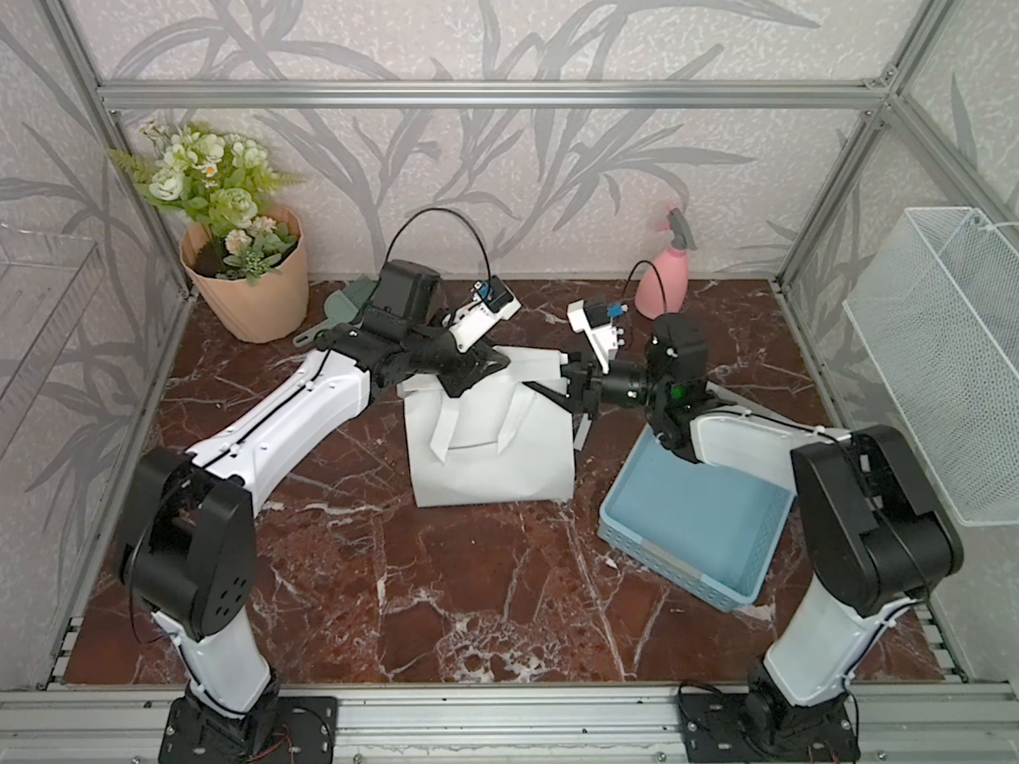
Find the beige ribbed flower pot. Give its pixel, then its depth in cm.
(263, 308), 104.9 cm
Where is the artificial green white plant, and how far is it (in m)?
(225, 178), 0.960 m
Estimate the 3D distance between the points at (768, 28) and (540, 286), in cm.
54.9
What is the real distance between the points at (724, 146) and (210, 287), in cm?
87.6
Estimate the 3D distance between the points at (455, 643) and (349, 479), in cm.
28.4
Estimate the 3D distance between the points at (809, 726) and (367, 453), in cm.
65.1
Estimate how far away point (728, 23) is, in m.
0.909
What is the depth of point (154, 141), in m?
0.956
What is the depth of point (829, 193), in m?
1.098
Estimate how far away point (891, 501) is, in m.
0.536
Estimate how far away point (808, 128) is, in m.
1.032
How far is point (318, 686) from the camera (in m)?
0.800
